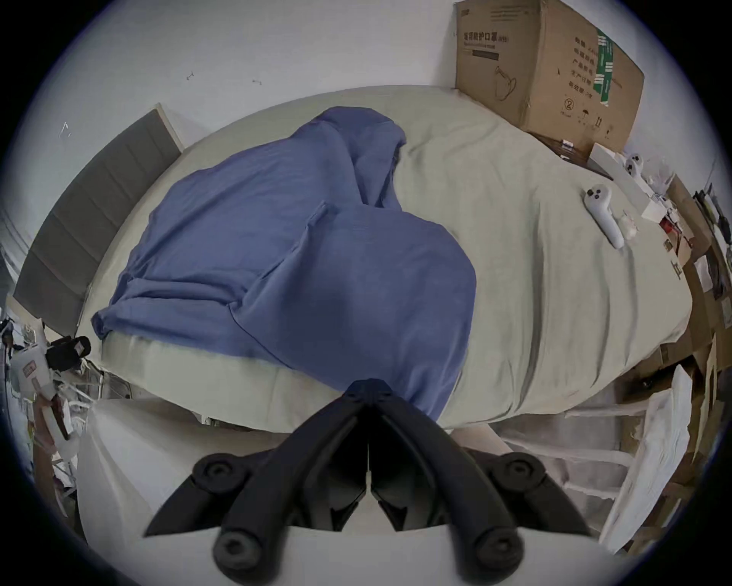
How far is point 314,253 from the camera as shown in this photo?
7.55 inches

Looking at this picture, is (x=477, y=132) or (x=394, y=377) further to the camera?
(x=477, y=132)

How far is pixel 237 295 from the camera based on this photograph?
0.196m

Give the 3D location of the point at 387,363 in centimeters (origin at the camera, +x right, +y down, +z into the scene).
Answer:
(1.6, 5.1, 15.2)

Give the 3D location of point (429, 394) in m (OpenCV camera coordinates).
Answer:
(0.046, 0.072, 0.140)

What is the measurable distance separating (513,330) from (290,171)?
0.378 metres

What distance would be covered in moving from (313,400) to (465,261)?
17.5 cm

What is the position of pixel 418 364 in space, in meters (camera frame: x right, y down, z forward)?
(0.039, 0.052, 0.150)

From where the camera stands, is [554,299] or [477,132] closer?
[554,299]

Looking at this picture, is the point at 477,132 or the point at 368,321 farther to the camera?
the point at 477,132

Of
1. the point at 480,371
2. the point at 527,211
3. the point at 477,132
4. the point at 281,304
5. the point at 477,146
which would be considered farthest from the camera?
the point at 477,132

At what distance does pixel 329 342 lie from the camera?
0.532ft

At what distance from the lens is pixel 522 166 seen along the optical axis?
10.77 inches

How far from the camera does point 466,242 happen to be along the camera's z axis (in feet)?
0.672

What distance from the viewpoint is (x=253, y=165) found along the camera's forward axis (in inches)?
13.97

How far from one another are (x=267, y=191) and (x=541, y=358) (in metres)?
0.403

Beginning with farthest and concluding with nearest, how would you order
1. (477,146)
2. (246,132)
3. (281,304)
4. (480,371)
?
(246,132) > (477,146) > (281,304) > (480,371)

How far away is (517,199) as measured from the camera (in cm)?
23.2

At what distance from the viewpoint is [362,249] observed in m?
0.191

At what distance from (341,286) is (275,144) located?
44.6cm

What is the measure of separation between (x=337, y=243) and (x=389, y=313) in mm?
81

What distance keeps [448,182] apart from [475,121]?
344mm

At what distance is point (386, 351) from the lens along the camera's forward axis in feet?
0.512
